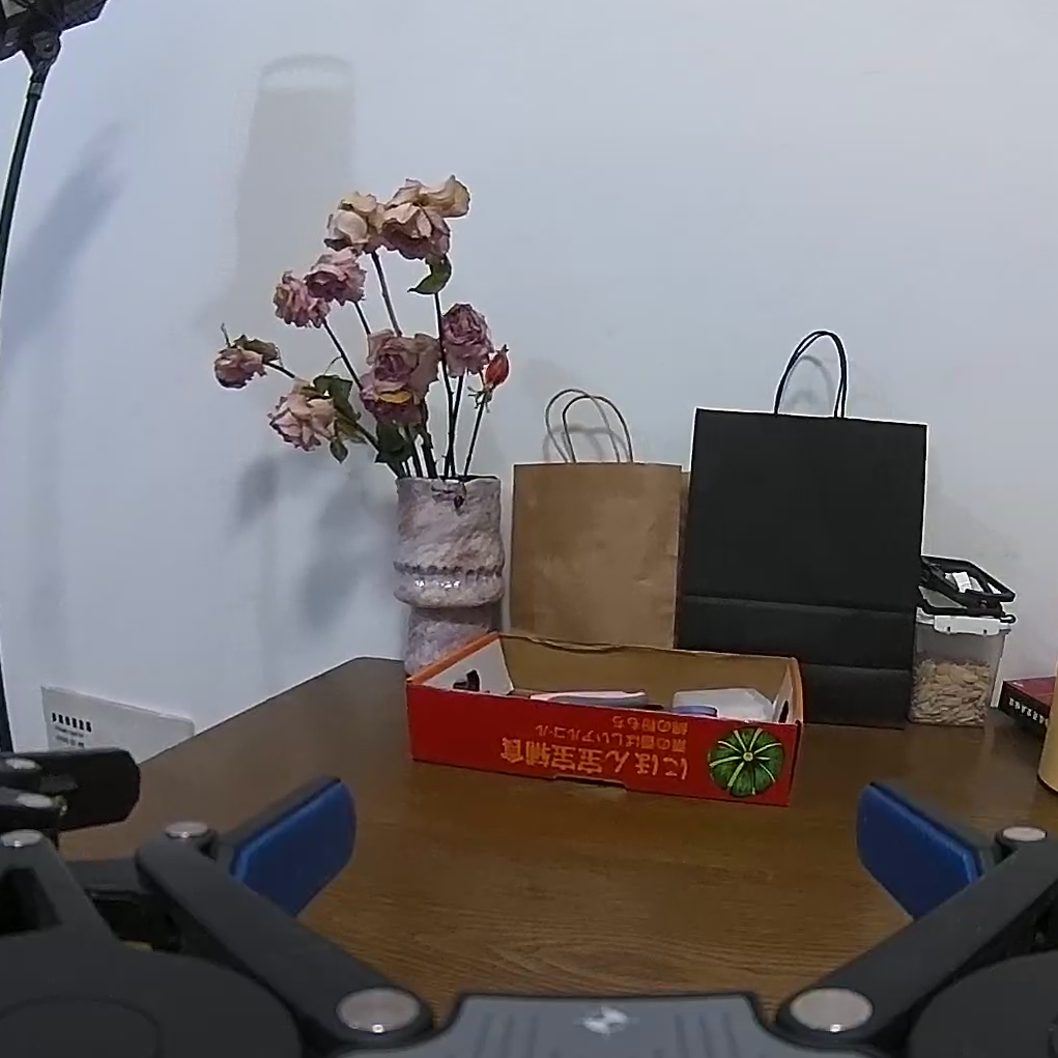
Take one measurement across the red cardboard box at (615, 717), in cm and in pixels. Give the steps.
Actual span ~ 33.0 cm
Edges: (406, 700), (799, 733)
Apparent span = sqrt((799 - 406)**2 + (733 - 700)**2) = 394 px
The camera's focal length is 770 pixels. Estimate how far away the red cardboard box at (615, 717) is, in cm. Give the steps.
Depth = focal length * actual span / apparent span = 770 * 33.0 / 394 = 64.5 cm
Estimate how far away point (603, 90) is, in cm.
86.4
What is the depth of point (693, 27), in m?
0.826
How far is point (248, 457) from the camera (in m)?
1.043
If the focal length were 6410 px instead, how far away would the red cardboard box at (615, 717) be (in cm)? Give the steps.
Depth = focal length * actual span / apparent span = 6410 * 33.0 / 394 = 536.9 cm
